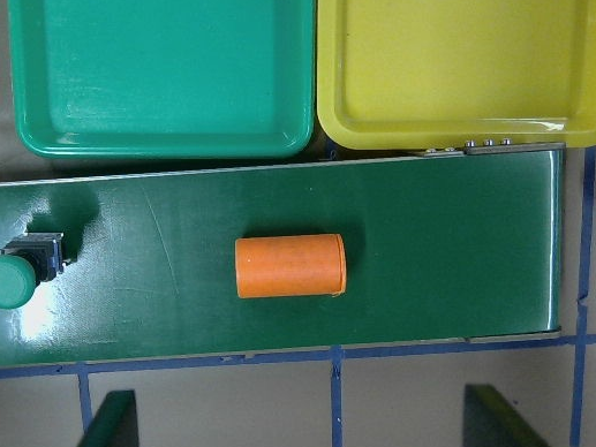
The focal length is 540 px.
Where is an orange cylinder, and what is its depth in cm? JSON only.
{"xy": [299, 264], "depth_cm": 39.8}
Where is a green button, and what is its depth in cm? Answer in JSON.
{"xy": [7, 281], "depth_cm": 36.8}
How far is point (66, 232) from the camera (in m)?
0.423
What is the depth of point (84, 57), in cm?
46.3
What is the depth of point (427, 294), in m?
0.432
